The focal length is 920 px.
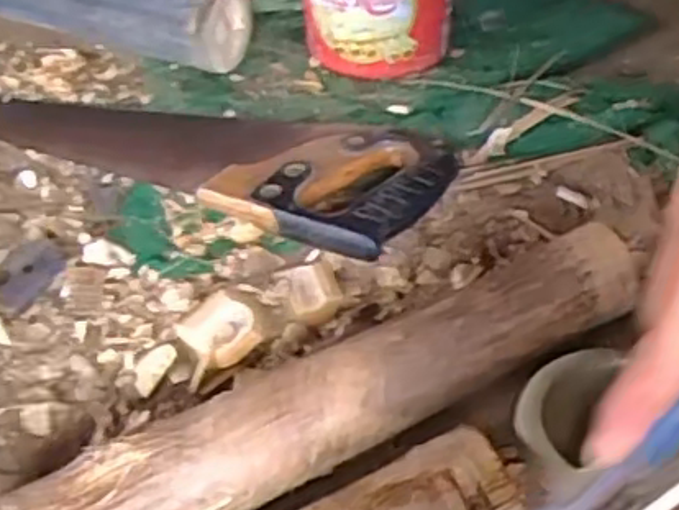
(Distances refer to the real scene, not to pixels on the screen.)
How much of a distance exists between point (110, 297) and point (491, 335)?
25.6 centimetres

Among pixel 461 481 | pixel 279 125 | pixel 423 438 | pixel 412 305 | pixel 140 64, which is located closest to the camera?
pixel 461 481

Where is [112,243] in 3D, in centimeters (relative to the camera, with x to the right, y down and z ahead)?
(-15.5, -0.8, 64.2)

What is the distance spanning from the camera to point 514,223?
0.670 metres

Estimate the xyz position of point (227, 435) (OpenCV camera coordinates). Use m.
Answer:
(-0.059, 0.095, 0.492)

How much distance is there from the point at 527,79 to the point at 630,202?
0.462 feet

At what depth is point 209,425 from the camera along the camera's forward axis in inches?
19.50

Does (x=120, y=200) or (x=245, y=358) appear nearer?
(x=245, y=358)

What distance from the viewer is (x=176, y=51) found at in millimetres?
784

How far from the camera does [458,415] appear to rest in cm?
55.0

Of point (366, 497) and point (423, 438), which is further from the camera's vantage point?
point (423, 438)

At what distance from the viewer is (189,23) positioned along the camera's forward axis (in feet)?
2.516

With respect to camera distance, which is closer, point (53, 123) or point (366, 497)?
point (366, 497)

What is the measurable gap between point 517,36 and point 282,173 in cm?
30.7

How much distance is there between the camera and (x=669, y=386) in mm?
286

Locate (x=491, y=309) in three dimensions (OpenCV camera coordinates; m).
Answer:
(0.090, 0.032, 0.540)

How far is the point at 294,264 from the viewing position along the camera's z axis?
25.60 inches

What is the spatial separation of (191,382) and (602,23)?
0.503 metres

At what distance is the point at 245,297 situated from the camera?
2.022ft

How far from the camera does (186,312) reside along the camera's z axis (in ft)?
2.032

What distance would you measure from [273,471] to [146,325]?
16.0cm

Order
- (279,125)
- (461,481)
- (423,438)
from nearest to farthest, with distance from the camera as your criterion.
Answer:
(461,481) < (423,438) < (279,125)

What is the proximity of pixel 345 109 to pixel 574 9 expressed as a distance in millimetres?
264
